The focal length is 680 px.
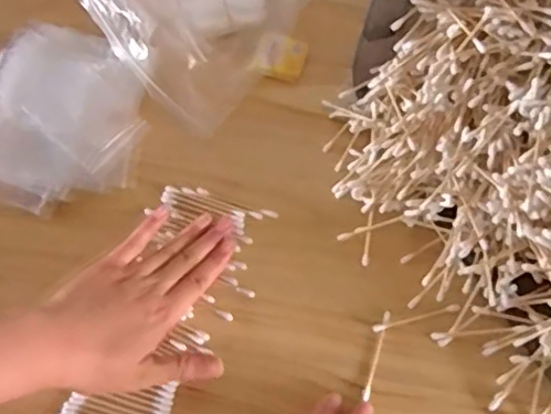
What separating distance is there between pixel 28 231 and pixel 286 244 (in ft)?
0.705

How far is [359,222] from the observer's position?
57.2 centimetres

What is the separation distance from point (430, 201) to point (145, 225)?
225mm

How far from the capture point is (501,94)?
52.7 centimetres

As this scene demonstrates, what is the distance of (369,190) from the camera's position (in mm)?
566

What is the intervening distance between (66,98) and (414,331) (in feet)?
1.183

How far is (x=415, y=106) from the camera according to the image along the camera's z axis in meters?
0.544

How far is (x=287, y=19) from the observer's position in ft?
2.163

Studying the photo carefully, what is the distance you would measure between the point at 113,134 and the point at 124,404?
9.12 inches

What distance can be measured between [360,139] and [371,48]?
79 millimetres

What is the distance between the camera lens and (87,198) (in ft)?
1.896

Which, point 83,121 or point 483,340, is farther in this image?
point 83,121

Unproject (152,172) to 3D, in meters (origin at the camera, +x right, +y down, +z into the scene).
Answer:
(-0.107, -0.030, 0.590)

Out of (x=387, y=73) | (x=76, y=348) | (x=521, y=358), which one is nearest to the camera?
(x=76, y=348)

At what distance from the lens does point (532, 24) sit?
1.669 feet

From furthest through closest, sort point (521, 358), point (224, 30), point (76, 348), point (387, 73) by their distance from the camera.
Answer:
point (224, 30) → point (387, 73) → point (521, 358) → point (76, 348)

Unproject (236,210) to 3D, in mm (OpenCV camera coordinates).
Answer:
(-33, 2, 575)

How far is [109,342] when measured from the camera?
0.464 m

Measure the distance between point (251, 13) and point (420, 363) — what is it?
347 millimetres

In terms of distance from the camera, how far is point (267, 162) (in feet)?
1.970

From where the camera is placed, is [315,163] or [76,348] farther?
[315,163]

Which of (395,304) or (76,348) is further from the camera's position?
(395,304)

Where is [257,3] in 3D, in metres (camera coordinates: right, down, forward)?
(-0.017, -0.193, 0.640)
